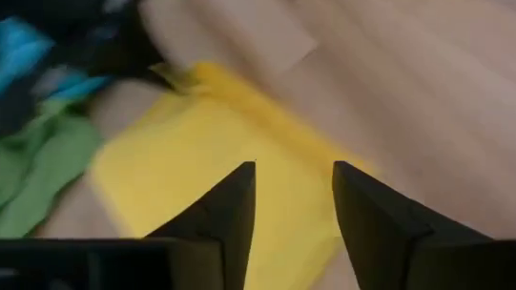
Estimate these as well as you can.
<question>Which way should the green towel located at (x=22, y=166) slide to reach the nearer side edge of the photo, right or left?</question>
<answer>left</answer>
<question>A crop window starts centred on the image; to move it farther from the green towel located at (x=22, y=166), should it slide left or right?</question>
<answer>right</answer>
